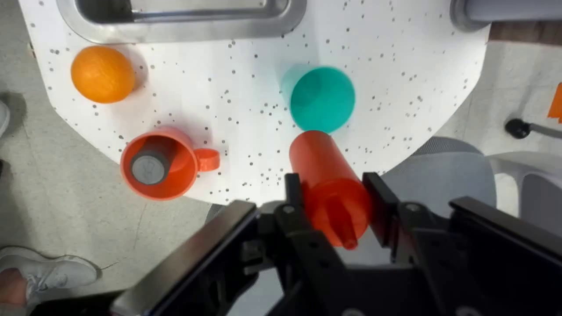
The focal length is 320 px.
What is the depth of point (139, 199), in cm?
89.8
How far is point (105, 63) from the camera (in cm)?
22.3
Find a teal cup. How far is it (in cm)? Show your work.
Pixel: (322, 99)
Opposite edges: (291, 95), (355, 102)
Size in the image = √((355 - 291)² + (102 - 95)²) = 64 px
True size ≈ 4.7 cm
Distance from the camera = focal length · true size / size in the image = 320 · 4.7 / 64 = 23.5 cm
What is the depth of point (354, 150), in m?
0.311
